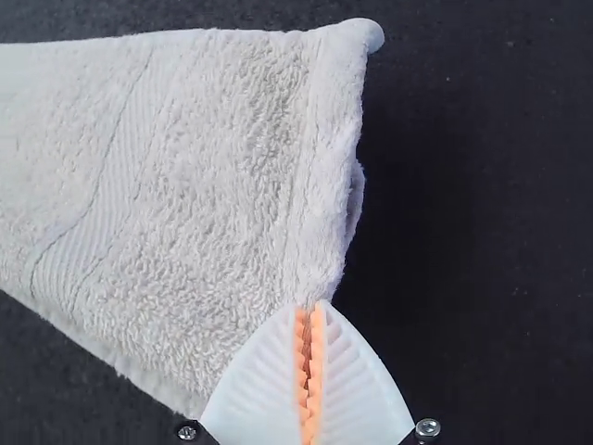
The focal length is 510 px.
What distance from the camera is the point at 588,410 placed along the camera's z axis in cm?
14.6
